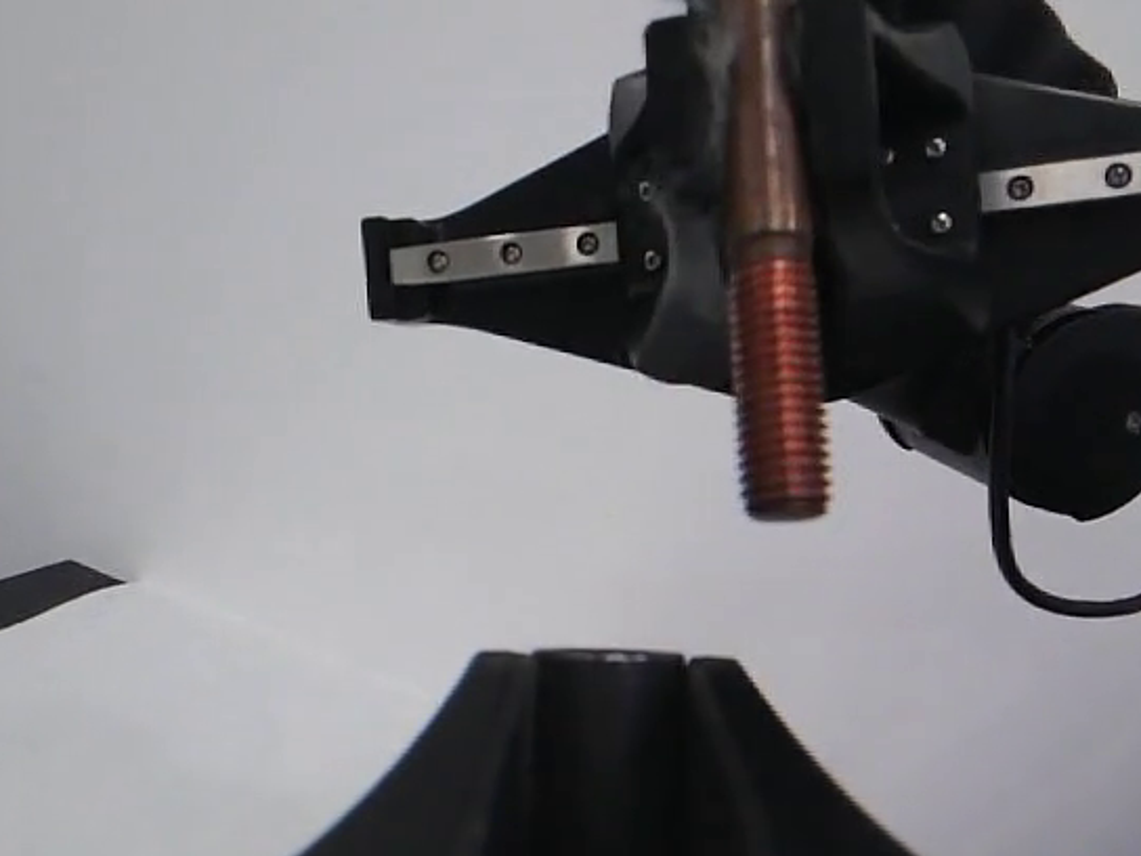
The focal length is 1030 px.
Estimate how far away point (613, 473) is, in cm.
71.1
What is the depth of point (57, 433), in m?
0.829
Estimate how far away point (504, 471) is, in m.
0.733
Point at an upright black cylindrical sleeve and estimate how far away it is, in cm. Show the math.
Position in the image: (603, 838)
Edge pixels: (530, 817), (683, 822)
Size in the image = √((683 − 530)² + (822 − 817)²) = 153 px
Physical size ≈ 1.6 cm
Depth = focal length × physical size ÷ size in the image = 1030 × 1.6 ÷ 153 = 10.8 cm
